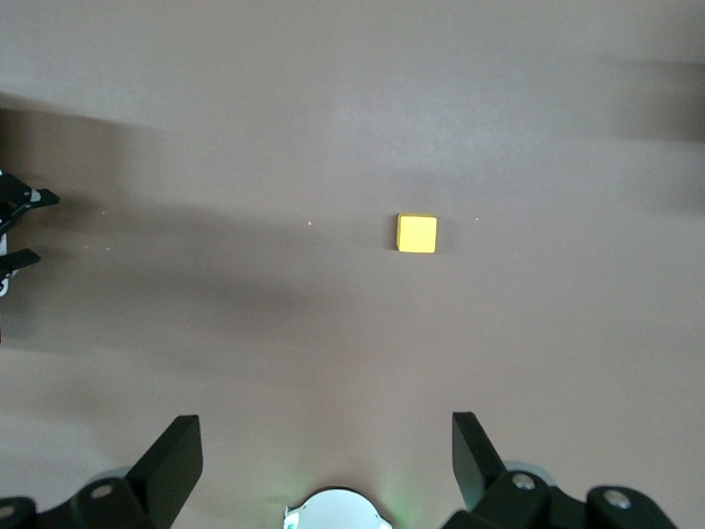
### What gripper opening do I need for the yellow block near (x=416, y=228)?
5.0 cm.

